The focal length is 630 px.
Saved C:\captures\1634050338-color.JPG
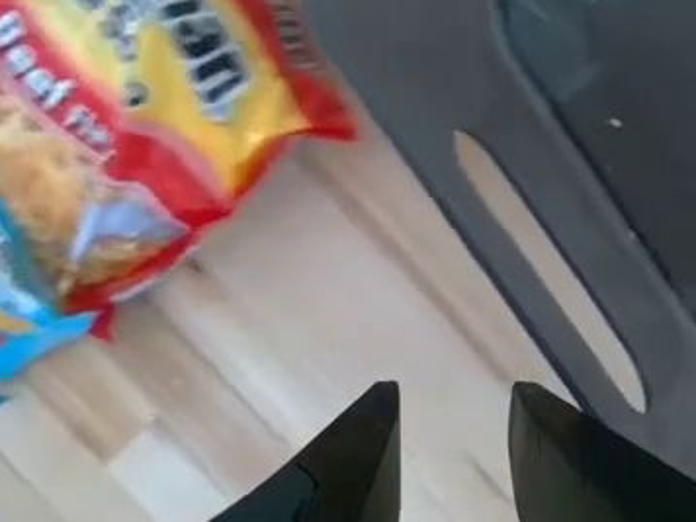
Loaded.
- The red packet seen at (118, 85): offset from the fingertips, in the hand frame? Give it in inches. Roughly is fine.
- 3 inches to the left, then 2 inches up, then 3 inches forward.
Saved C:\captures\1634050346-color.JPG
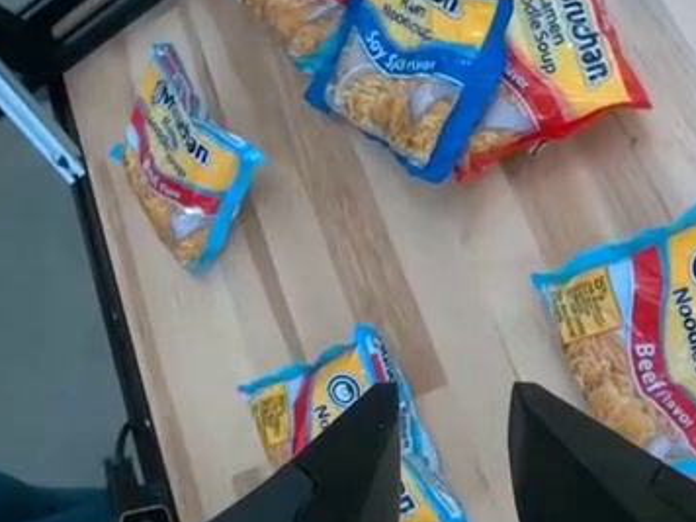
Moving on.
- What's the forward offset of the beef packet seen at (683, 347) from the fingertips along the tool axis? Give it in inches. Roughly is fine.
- 8 inches.
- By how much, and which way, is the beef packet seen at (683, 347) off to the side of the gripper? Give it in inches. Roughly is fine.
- 5 inches to the right.
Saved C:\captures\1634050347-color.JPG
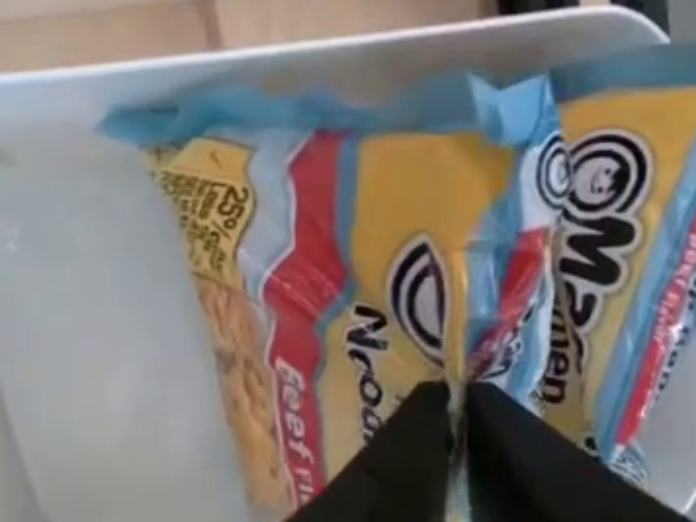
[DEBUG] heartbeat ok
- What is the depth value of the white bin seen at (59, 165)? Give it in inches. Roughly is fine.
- 7 inches.
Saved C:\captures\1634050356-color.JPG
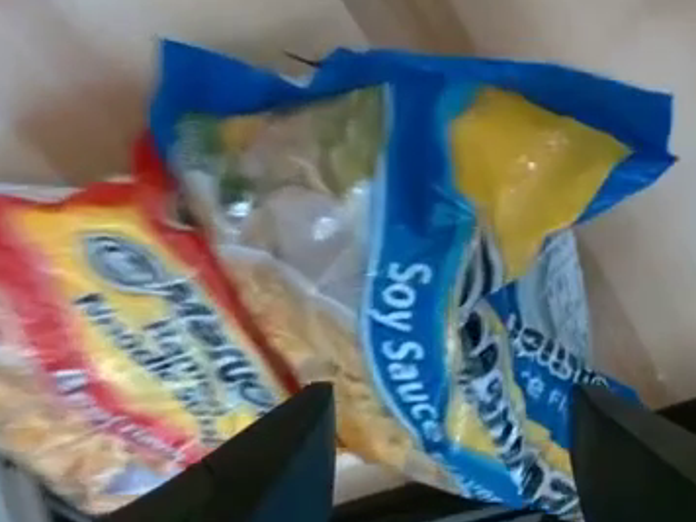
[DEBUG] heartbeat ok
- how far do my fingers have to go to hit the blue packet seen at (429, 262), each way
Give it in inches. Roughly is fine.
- 0 inches to the left, then 1 inch up, then 1 inch forward.
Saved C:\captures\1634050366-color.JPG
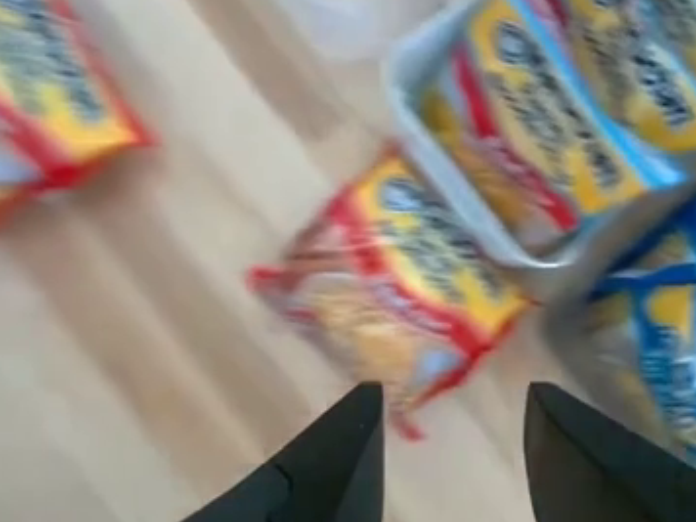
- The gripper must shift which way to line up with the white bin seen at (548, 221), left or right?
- Right.
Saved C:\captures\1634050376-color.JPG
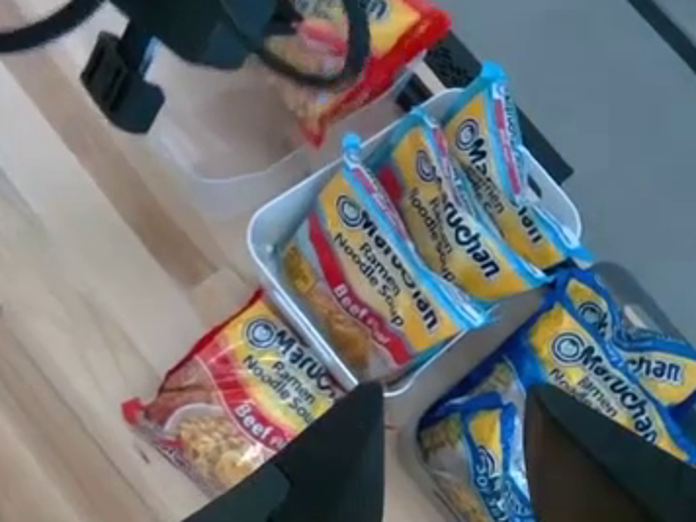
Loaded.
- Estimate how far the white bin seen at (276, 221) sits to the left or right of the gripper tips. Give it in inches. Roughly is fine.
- 3 inches to the left.
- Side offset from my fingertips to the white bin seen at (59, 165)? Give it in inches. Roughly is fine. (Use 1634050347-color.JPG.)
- 4 inches to the left.
